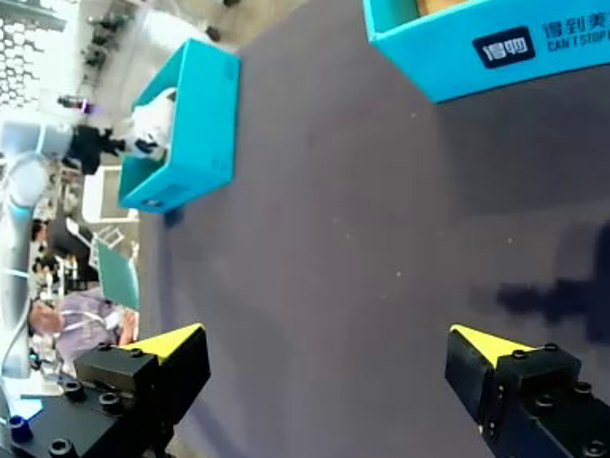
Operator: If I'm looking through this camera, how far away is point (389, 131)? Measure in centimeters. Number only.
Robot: 40.1
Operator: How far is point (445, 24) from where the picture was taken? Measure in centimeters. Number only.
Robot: 22.1
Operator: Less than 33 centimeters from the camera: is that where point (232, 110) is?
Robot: no
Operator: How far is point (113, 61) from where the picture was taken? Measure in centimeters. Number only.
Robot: 527.7
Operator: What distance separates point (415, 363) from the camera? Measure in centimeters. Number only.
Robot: 35.0
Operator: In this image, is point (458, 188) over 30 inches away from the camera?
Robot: no
